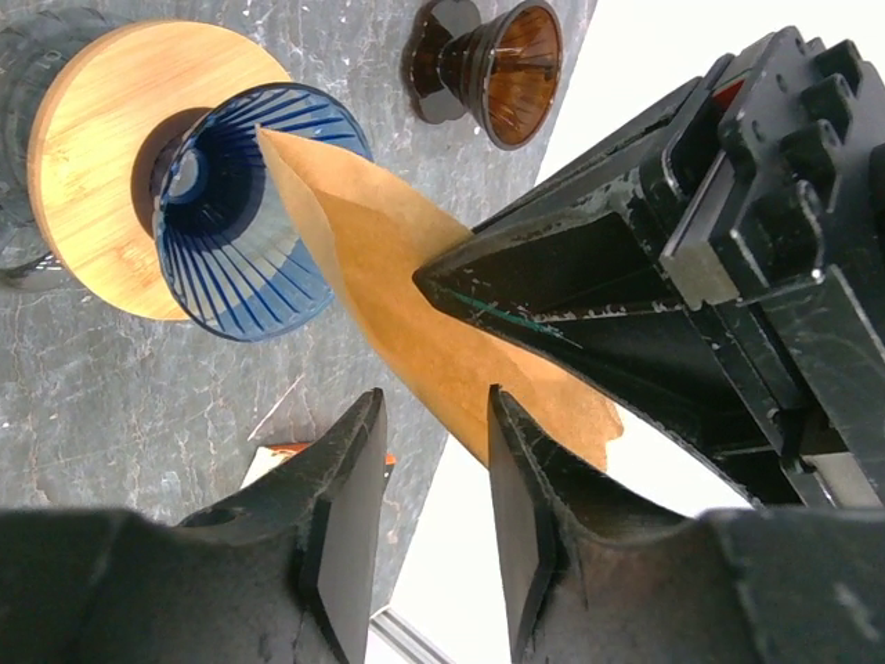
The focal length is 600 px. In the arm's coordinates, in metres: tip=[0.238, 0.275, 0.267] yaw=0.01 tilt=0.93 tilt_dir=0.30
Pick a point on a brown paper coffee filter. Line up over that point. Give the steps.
Brown paper coffee filter: pixel (374, 228)
Where the gripper would land: (119, 228)
Gap right in the image ≈ 0.017 m
Gap up in the image ≈ 0.030 m
Image right, in the arm's axes = (cos(yaw), sin(yaw)) = (cos(0.01), sin(0.01)) = (1.000, 0.010)
Image up, in the arm's axes = (-sin(yaw), cos(yaw)) = (-0.010, 1.000)
Move = gap right * image right + gap up * image up = 0.017 * (1.000, 0.010) + 0.030 * (-0.010, 1.000) = (0.017, 0.030) m
Goal = tip + move = (0.238, 0.275) + (0.017, 0.030) = (0.255, 0.305) m
Length of the move = sqrt(0.017^2 + 0.030^2) = 0.034 m
Lined up to begin with (within 0.02 m)? 0.034 >= 0.02, so no
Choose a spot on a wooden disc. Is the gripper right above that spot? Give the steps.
Wooden disc: pixel (158, 69)
Where the gripper would land: (119, 228)
Gap right in the image ≈ 0.032 m
Gap up in the image ≈ 0.051 m
Image right, in the arm's axes = (cos(yaw), sin(yaw)) = (cos(0.01), sin(0.01)) = (1.000, 0.010)
Image up, in the arm's axes = (-sin(yaw), cos(yaw)) = (-0.010, 1.000)
Move = gap right * image right + gap up * image up = 0.032 * (1.000, 0.010) + 0.051 * (-0.010, 1.000) = (0.031, 0.051) m
Goal = tip + move = (0.238, 0.275) + (0.031, 0.051) = (0.269, 0.326) m
Length of the move = sqrt(0.031^2 + 0.051^2) = 0.060 m
Lined up (within 0.02 m)? 0.060 >= 0.02, so no
